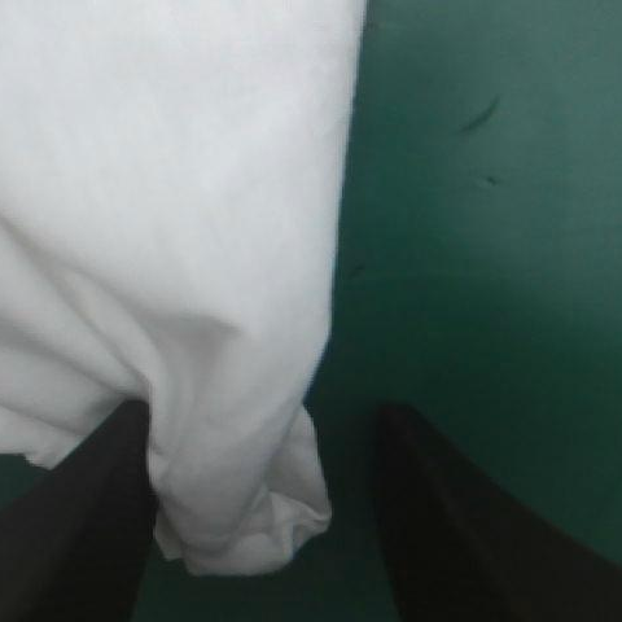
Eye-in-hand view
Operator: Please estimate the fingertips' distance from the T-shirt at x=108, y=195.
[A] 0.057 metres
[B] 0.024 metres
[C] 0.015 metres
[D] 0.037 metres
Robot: [A]
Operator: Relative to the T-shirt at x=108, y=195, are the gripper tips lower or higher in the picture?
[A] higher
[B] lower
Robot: [B]
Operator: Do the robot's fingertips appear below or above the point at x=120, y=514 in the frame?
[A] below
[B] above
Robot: [B]
